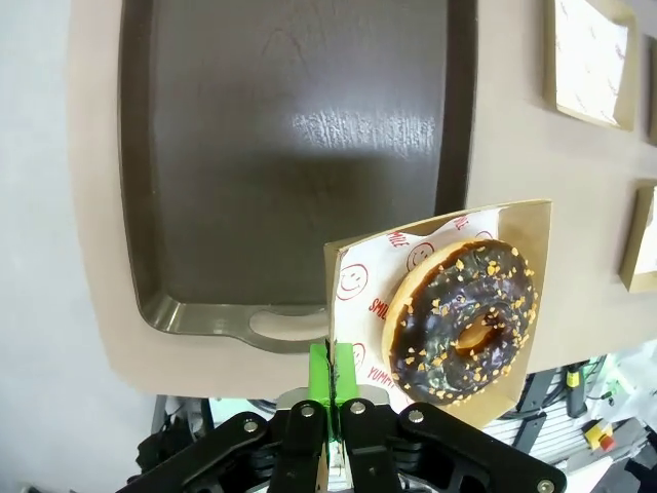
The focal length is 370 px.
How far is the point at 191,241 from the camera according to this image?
314 mm

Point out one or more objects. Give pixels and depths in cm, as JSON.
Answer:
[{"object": "paper-lined brown cardboard box", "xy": [361, 275], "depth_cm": 14.3}]

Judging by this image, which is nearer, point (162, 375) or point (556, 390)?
point (162, 375)

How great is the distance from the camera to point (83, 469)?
1488 mm

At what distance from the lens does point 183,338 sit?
34.8cm

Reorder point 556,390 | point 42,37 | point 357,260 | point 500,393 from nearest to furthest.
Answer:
point 357,260 < point 500,393 < point 42,37 < point 556,390

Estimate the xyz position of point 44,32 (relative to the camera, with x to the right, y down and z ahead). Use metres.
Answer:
(-0.268, -0.207, 0.229)

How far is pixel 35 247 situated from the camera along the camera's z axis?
0.991 ft

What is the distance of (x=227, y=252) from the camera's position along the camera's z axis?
321mm

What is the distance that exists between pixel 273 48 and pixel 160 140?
0.12m

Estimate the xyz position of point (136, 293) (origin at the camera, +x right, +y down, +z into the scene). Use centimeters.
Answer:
(-17.3, 3.8, 30.3)

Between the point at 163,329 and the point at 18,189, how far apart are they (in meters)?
0.21

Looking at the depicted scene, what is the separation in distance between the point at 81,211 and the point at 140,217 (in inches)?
2.69

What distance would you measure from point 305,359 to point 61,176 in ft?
1.00

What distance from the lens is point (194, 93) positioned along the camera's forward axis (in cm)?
27.0

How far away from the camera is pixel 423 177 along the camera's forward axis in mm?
315

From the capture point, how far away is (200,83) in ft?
0.88
